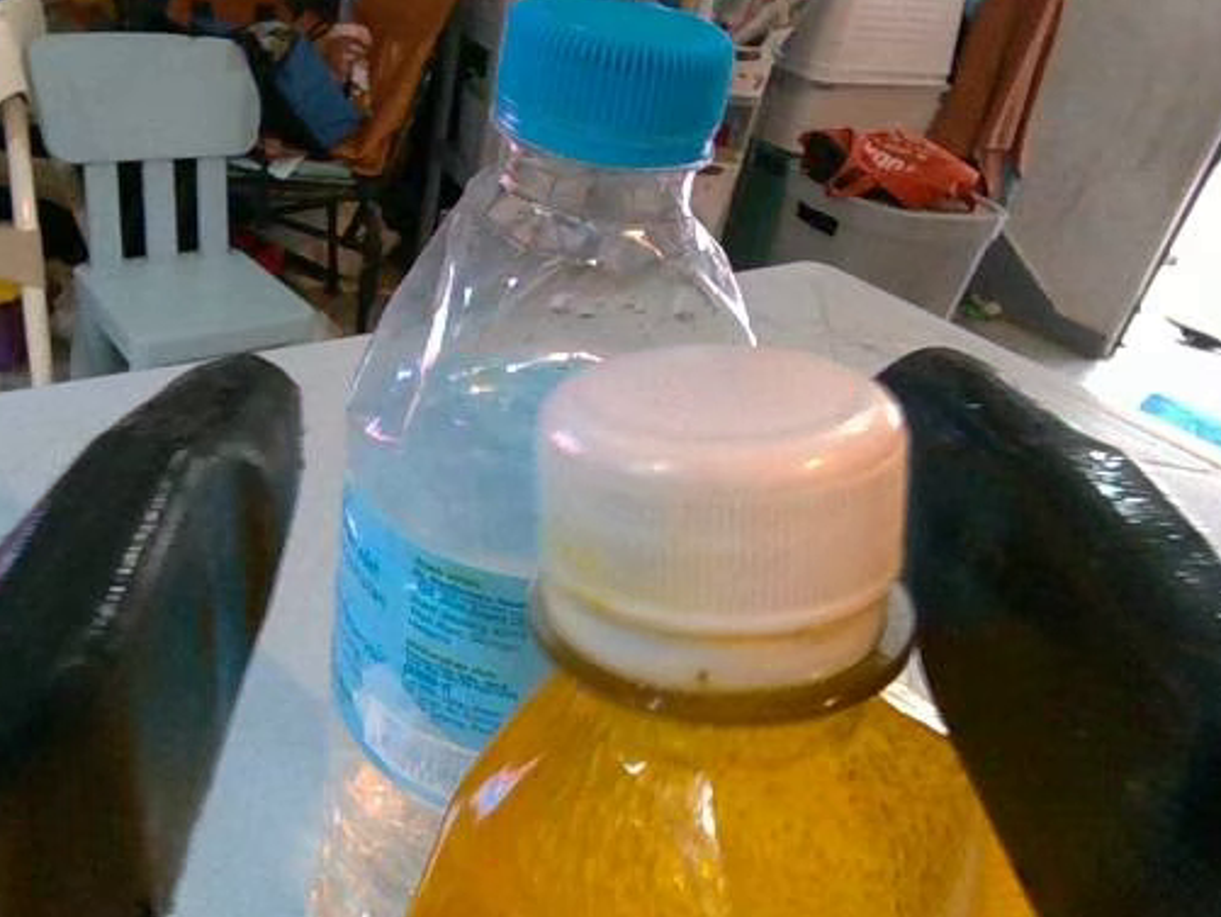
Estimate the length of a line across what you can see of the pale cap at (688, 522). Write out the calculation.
True size: about 2.8 cm
Edges: (542, 520), (906, 525)
Size in pixels = sqrt((906 - 542)^2 + (525 - 520)^2) = 364 px
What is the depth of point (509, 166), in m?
0.145
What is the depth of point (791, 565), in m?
0.070
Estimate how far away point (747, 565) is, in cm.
7.0
